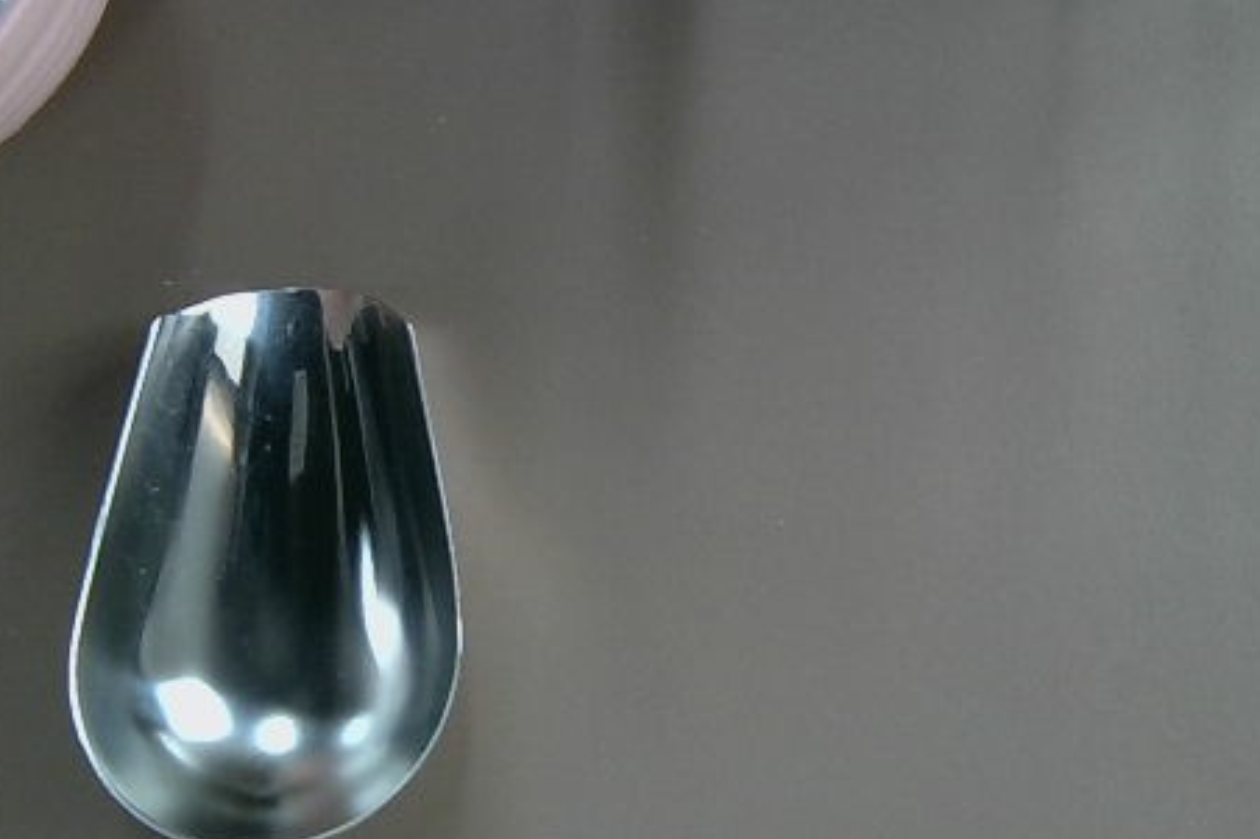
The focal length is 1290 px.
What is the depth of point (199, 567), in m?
0.34
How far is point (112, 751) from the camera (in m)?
0.32
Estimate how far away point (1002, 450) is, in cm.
36.7
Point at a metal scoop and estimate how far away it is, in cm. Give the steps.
Position in the image: (263, 662)
Opposite edges: (70, 657), (436, 735)
Size in the image = √((436 − 70)² + (735 − 657)²) = 374 px
True size ≈ 9.5 cm
Depth = focal length × true size ÷ size in the image = 1290 × 9.5 ÷ 374 = 32.8 cm
